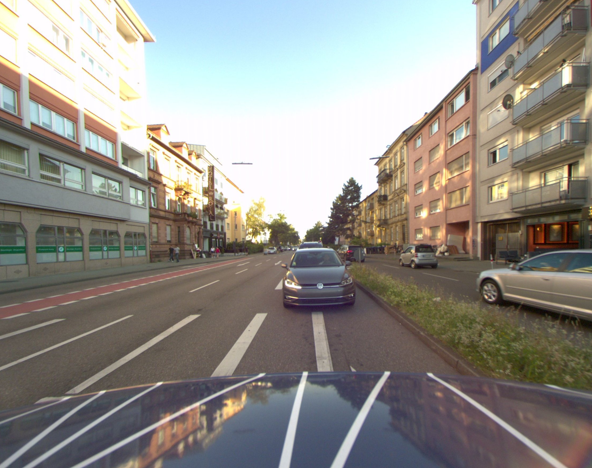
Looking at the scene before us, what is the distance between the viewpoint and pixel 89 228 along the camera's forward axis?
1816 cm

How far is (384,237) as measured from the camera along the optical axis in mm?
42928

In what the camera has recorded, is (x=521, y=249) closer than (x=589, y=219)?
No

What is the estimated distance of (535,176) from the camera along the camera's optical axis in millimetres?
14993

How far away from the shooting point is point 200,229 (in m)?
36.8

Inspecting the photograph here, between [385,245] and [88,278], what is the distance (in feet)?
112

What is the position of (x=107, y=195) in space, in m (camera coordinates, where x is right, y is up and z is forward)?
(-14.56, 2.94, 19.69)

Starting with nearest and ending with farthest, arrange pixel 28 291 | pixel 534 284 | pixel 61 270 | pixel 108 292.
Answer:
pixel 534 284 < pixel 108 292 < pixel 28 291 < pixel 61 270

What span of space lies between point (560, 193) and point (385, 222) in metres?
27.2

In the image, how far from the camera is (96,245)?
19.4 m

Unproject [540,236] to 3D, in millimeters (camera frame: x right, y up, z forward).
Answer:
(15906, -169, 15088)

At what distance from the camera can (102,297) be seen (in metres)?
9.12

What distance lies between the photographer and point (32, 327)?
5.73m

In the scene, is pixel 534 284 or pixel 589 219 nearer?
pixel 534 284

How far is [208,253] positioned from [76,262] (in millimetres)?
17454

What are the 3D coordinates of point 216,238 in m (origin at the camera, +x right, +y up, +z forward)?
(-13.88, -1.02, 43.62)

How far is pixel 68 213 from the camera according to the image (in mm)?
16372

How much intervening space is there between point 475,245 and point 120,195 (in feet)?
97.6

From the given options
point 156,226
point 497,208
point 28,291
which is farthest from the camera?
point 156,226

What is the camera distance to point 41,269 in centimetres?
1481

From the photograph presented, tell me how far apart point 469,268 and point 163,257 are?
1118 inches

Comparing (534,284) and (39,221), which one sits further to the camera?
(39,221)

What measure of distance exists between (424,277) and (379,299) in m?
6.77
